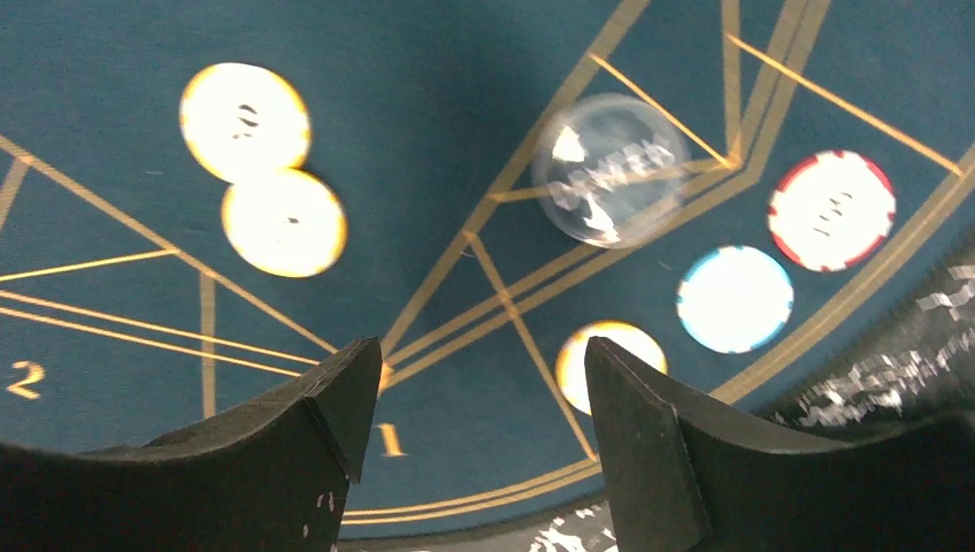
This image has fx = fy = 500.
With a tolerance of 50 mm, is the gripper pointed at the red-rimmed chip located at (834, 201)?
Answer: No
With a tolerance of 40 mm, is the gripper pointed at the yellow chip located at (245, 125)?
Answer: No
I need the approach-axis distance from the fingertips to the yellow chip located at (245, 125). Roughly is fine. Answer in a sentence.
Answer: Along where the gripper points, the separation between its tips and the yellow chip located at (245, 125) is 3 in.
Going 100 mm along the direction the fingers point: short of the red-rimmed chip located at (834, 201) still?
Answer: No
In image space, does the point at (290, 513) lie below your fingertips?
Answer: Yes.
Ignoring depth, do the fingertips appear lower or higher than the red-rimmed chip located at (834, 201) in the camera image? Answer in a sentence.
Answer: The fingertips are lower in the camera image.
